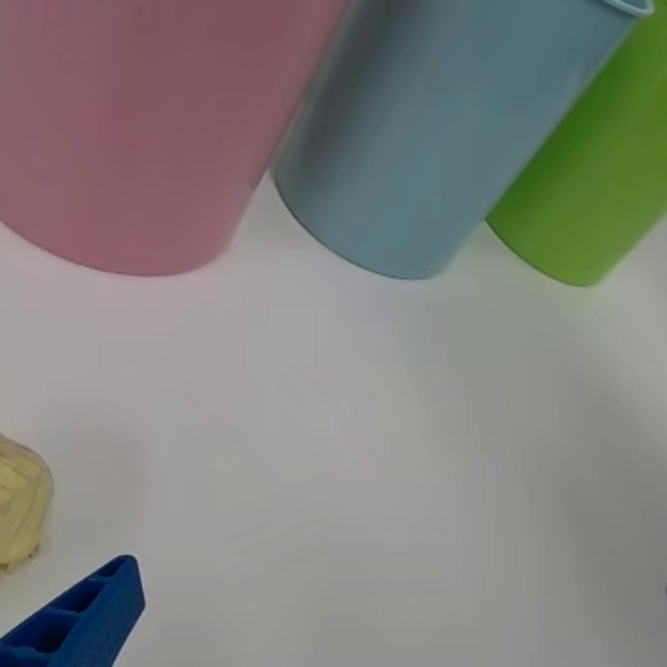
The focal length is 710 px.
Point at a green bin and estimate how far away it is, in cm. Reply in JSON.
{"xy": [630, 139], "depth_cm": 53.5}
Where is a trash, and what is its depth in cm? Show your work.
Location: (9, 505)
Edge pixels: (18, 444), (18, 566)
Apparent size = 566 - 444 = 122 px
True size ≈ 4.0 cm
Depth = focal length · true size / apparent size = 710 · 4.0 / 122 = 23.3 cm
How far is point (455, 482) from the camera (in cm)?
40.0
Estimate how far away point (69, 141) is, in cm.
32.0
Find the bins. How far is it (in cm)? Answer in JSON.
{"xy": [460, 60], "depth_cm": 39.1}
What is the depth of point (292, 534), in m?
0.324
